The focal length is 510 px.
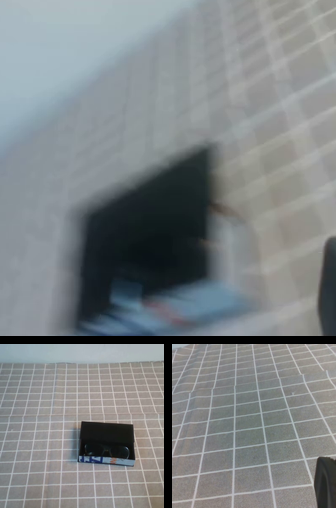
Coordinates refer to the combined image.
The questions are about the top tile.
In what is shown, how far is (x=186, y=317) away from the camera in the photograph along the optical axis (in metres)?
0.376

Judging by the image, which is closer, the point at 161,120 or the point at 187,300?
the point at 187,300

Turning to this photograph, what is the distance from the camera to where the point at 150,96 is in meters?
0.710

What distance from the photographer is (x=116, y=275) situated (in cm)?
41.9

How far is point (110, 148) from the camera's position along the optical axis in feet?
2.272

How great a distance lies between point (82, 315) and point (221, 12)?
0.478 meters

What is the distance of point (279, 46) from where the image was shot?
1.814 feet

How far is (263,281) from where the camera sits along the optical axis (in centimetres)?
36.0

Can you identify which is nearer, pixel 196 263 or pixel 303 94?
pixel 196 263

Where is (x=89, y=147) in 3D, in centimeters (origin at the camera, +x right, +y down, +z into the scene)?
(-11.4, -3.0, 74.9)

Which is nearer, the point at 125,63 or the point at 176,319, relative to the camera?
the point at 176,319

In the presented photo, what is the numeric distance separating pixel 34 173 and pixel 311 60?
514mm

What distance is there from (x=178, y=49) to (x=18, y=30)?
24.1 cm

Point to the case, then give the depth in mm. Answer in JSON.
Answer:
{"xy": [152, 247], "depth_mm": 408}

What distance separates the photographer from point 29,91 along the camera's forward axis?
2.769 feet

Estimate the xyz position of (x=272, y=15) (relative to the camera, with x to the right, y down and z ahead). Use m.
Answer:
(0.123, -0.178, 0.612)

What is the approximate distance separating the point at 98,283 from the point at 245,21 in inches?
15.45

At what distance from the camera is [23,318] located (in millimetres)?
582
